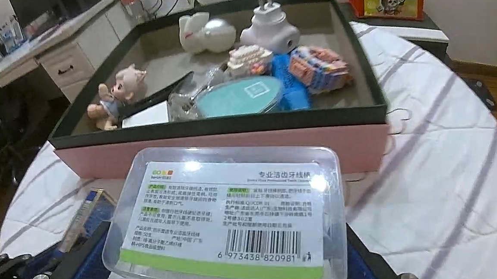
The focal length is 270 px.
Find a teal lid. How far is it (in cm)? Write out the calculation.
Location: (252, 95)
Edge pixels: (196, 102), (281, 91)
Size in pixels = sqrt((281 - 196)^2 + (102 - 91)^2) = 86 px
True size: about 6.7 cm
Depth = focal length * true size / size in pixels = 270 * 6.7 / 86 = 21.0 cm
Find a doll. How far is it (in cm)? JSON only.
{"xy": [128, 79], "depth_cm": 26.2}
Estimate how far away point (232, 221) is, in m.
0.09
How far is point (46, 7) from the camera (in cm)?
113.6
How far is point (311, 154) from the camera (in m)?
0.10
